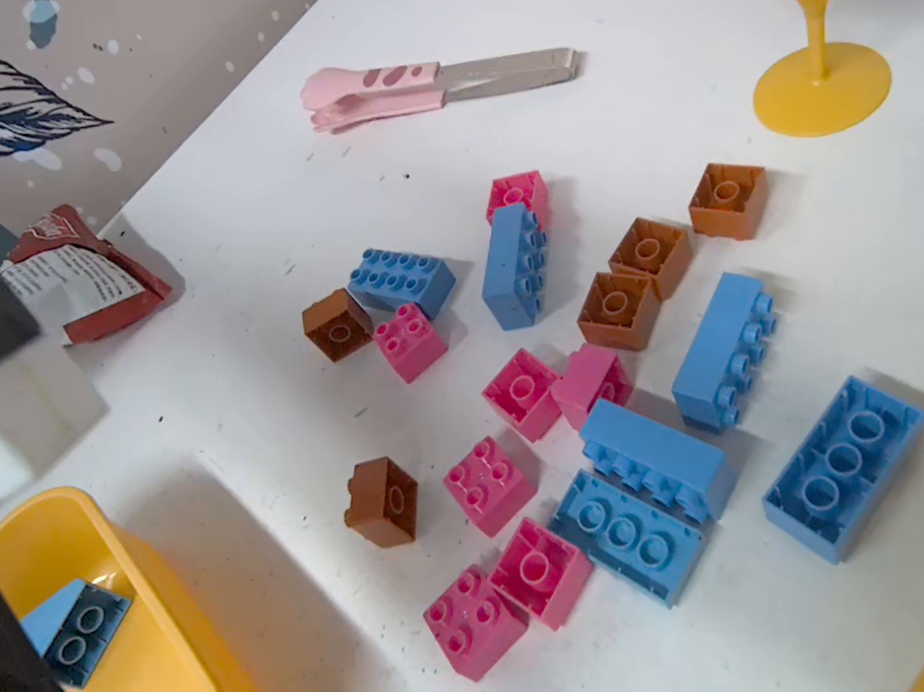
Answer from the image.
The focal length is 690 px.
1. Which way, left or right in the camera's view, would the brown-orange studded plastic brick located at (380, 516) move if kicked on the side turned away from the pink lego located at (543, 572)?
Right
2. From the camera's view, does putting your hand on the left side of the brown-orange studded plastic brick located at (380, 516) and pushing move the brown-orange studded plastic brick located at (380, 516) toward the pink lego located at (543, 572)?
Yes
